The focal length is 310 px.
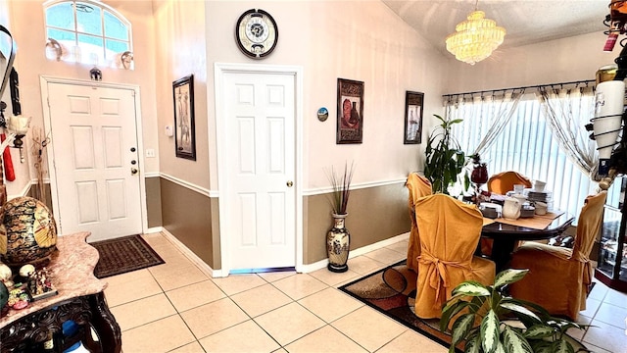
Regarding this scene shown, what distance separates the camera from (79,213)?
394cm

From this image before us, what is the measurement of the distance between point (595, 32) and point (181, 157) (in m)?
4.83

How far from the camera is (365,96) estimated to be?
366cm

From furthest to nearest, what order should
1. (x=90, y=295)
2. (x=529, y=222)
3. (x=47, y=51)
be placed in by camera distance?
(x=47, y=51), (x=529, y=222), (x=90, y=295)

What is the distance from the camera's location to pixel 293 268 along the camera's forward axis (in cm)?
335

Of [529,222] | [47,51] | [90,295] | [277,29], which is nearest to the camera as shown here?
[90,295]

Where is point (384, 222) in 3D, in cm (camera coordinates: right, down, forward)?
(94, 60, 410)

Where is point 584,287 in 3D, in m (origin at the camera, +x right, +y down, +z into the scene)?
(2.15, 0.88, 2.46)

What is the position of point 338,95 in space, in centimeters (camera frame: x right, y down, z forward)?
(27, -88, 338)

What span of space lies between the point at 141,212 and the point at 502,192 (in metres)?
4.71

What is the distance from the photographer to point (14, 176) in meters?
2.44

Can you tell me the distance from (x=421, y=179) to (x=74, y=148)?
13.6ft

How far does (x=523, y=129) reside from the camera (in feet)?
13.1

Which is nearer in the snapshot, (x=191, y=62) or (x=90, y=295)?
(x=90, y=295)

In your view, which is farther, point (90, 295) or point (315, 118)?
point (315, 118)

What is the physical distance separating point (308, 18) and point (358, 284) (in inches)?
104

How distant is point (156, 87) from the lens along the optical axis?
14.0ft

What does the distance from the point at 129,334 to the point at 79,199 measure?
2.49 meters

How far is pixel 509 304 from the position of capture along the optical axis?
124cm

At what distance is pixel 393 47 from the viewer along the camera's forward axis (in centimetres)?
388

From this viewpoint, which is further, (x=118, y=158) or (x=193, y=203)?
(x=118, y=158)

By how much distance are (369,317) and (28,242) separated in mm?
2203

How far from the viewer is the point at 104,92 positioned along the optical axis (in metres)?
3.96
